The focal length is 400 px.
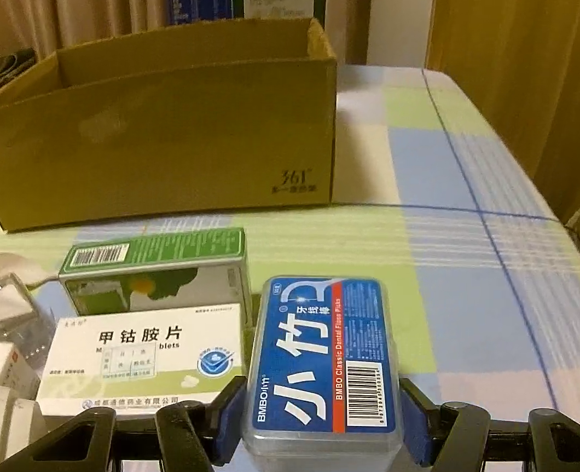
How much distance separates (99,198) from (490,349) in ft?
1.068

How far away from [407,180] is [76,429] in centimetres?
36.1

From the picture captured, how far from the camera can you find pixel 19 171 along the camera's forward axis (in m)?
0.302

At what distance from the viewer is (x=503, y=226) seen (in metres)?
0.327

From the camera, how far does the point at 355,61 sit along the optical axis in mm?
1415

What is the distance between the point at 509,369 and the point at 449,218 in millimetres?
155

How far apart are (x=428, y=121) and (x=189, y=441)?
504 mm

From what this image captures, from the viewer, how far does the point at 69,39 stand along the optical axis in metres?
1.352

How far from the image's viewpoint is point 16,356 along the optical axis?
0.193 m

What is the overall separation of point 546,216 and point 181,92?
0.341 m

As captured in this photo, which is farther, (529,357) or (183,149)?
(183,149)

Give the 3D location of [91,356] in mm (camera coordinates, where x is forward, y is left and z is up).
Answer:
(202, 112, -63)

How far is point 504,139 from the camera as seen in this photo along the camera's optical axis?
75.5cm

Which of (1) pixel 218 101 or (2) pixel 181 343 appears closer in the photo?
(2) pixel 181 343

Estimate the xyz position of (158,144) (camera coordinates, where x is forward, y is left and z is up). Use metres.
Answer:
(0.301, 0.101, 0.072)

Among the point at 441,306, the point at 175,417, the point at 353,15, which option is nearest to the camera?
the point at 175,417

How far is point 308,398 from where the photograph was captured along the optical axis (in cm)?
11.1

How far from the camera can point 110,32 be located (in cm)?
137.6

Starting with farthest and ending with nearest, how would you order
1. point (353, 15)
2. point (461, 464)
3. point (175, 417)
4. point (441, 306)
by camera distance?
point (353, 15) > point (441, 306) > point (175, 417) > point (461, 464)

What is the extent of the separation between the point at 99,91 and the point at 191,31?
209mm

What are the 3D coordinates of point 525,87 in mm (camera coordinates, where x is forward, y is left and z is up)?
(679, -456, 311)

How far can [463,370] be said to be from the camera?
216 millimetres

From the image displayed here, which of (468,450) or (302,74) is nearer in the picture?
(468,450)
